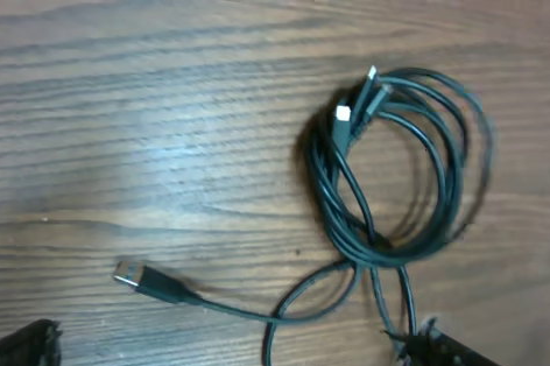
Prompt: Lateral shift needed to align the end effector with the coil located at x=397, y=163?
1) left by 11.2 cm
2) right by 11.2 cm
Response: 2) right by 11.2 cm

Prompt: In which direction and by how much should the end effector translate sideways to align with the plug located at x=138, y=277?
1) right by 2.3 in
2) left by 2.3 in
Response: 2) left by 2.3 in

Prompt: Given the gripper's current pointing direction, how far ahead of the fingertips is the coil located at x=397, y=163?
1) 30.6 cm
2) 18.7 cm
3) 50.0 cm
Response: 2) 18.7 cm

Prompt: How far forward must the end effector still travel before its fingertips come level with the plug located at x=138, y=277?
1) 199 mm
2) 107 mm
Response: 2) 107 mm

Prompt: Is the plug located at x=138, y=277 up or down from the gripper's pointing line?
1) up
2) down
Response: 2) down

